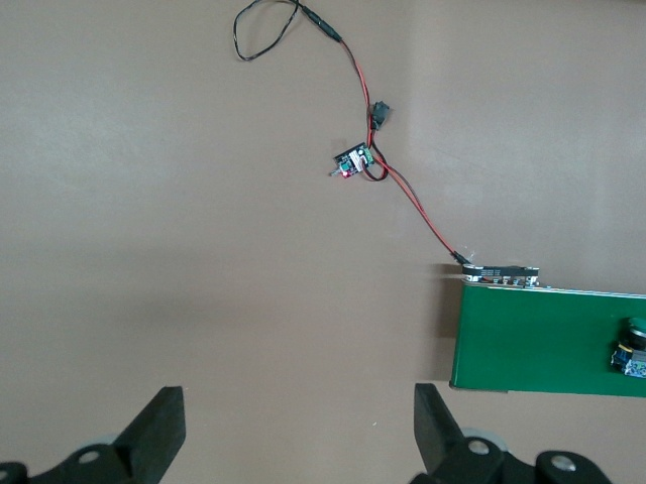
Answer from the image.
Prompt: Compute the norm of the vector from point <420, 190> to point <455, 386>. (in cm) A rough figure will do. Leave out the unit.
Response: 29

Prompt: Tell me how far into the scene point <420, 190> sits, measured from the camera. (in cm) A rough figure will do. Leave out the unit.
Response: 58

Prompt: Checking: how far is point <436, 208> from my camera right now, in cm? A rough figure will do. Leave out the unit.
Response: 59

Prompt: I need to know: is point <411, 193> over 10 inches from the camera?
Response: yes

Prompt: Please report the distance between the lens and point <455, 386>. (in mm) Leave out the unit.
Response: 556

